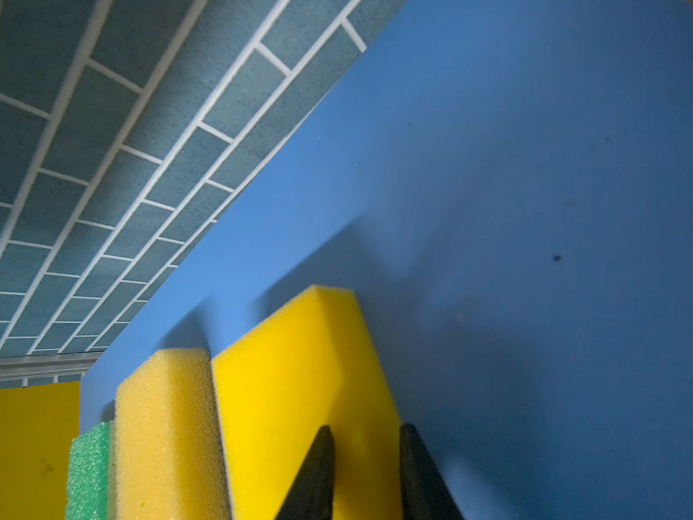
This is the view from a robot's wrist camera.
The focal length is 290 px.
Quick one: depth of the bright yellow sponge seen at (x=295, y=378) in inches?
4.1
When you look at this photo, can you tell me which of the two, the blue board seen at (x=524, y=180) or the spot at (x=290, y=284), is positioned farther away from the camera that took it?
spot at (x=290, y=284)
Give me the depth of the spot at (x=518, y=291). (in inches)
3.5
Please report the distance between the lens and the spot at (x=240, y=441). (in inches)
4.6
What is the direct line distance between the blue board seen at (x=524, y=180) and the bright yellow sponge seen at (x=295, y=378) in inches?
3.9
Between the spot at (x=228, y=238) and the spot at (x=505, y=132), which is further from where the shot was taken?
spot at (x=228, y=238)
